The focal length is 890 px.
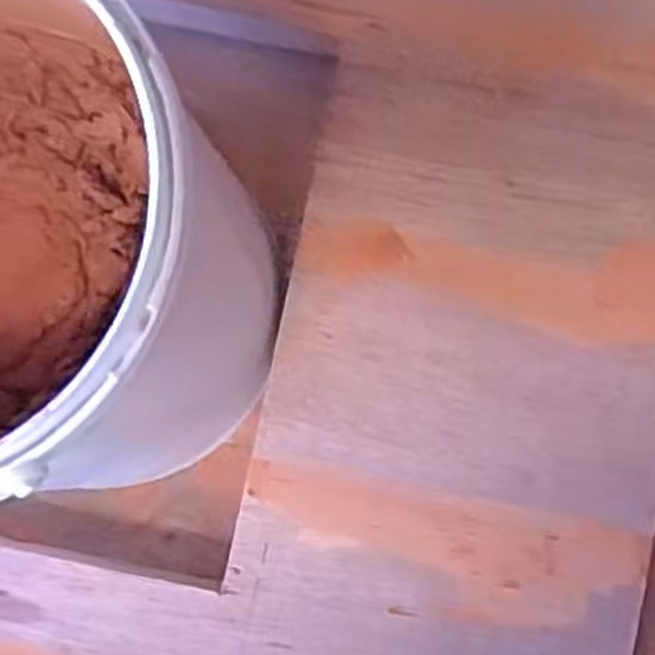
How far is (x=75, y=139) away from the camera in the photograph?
36.2 centimetres

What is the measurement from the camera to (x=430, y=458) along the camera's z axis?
15.30 inches

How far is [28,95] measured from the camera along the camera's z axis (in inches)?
14.35

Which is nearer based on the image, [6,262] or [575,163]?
[6,262]

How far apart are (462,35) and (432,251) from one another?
0.101 meters

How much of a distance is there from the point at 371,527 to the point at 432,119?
7.37 inches

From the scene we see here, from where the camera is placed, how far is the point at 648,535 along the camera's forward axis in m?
0.372

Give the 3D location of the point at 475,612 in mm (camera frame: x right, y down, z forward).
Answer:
(65, 124, 374)

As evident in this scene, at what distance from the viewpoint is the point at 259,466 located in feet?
1.307

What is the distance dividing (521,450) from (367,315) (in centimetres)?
9.2

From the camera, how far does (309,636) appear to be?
1.262 feet

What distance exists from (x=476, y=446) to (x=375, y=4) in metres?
0.208

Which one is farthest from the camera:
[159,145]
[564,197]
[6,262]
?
[564,197]

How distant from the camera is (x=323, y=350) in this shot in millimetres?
403

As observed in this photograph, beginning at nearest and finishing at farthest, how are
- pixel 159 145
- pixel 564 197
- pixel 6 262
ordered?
pixel 159 145, pixel 6 262, pixel 564 197

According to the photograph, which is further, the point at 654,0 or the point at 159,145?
the point at 654,0

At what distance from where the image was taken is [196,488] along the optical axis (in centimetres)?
43.1

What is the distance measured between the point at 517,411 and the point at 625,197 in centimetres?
10.8

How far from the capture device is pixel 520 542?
1.238 ft

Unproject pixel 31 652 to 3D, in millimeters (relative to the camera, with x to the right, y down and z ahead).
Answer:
(-128, 143, 398)

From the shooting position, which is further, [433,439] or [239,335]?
[239,335]

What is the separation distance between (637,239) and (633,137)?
0.047 meters

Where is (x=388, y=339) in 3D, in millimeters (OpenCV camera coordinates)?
(28, 6, 400)
